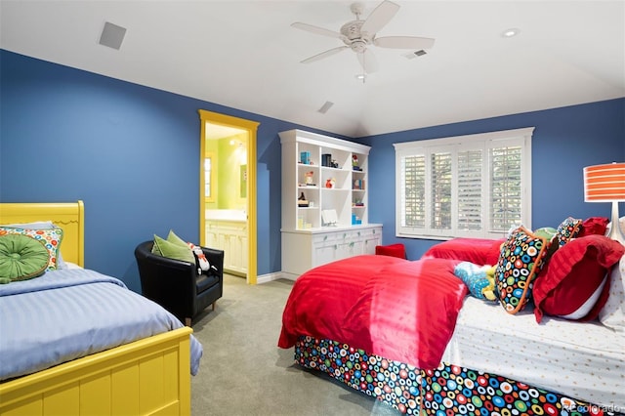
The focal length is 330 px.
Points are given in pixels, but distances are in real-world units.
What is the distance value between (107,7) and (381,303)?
3.19 m

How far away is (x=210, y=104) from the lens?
4.33 m

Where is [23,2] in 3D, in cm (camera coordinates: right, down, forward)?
(-224, -160, 257)

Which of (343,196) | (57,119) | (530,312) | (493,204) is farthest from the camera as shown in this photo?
(343,196)

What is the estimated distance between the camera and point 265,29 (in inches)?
132

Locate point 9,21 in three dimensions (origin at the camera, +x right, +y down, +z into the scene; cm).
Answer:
(-244, -150, 267)

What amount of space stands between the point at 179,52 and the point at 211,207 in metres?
3.80

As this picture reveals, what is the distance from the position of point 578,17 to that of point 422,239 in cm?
362

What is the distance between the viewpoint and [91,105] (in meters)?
3.30

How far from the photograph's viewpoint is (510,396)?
1527 mm

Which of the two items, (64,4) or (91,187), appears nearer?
(64,4)

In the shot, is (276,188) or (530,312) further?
(276,188)

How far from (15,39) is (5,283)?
2140 mm

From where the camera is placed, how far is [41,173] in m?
3.02

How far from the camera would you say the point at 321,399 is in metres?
2.03

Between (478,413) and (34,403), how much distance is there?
6.28 ft

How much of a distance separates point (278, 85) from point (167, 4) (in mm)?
1758

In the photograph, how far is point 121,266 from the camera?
3.54 meters

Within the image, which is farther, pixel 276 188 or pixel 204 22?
pixel 276 188

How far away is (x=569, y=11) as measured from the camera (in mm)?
2906

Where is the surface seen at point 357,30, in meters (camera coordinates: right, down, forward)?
(0.38, -1.47, 2.76)

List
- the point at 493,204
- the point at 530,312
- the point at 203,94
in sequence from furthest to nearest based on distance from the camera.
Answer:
1. the point at 493,204
2. the point at 203,94
3. the point at 530,312

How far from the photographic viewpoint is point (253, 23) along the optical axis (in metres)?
3.25
